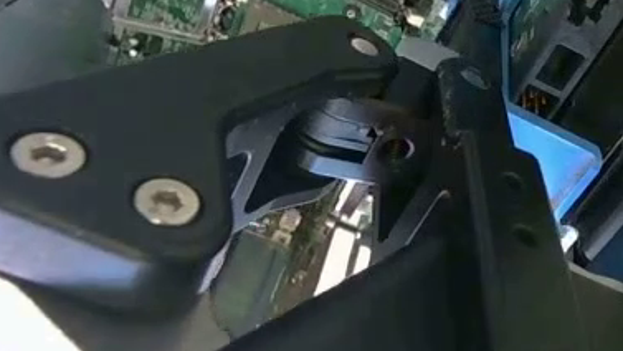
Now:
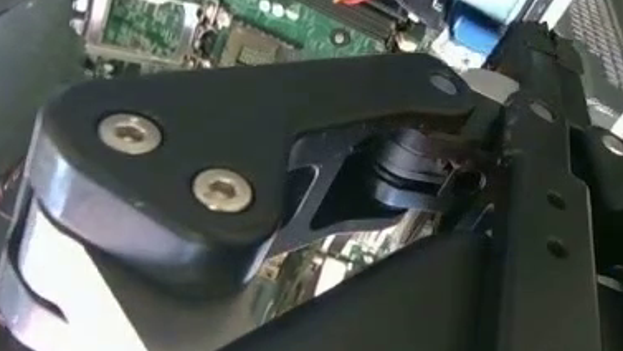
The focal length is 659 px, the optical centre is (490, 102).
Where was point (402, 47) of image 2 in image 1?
[410, 21]
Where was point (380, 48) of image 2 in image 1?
[389, 23]
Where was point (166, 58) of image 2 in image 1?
[187, 33]
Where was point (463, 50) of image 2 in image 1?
hidden
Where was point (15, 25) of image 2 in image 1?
out of view
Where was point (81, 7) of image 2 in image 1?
out of view
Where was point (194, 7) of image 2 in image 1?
out of view
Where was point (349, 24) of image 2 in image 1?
out of view
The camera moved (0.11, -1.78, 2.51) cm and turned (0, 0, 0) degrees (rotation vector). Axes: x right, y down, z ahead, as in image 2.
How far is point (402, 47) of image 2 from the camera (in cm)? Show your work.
Same point in image 1: (410, 21)
Lens distortion: small
With the camera's turn undone = (410, 21) rotated by (0, 0, 0) degrees = (410, 21)
Shift in y = 21 - 47 = -26 px
Pixels from centre = 21 - 102 = -81 px
Depth = (focal length * move down - pixels from centre * move ahead) / shift = (659 * (-1.78) - (-81) * 2.51) / (-26) = (-1173.02 - (-203.31)) / (-26) = -969.71 / (-26) = 37.3 cm
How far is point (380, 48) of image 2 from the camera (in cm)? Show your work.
Same point in image 1: (389, 23)
Lens distortion: small
With the camera's turn undone = (389, 23) rotated by (0, 0, 0) degrees = (389, 23)
Shift in y = 23 - 48 = -25 px
Pixels from centre = 23 - 102 = -79 px
Depth = (focal length * move down - pixels from centre * move ahead) / shift = (659 * (-1.78) - (-79) * 2.51) / (-25) = (-1173.02 - (-198.29)) / (-25) = -974.73 / (-25) = 39.0 cm
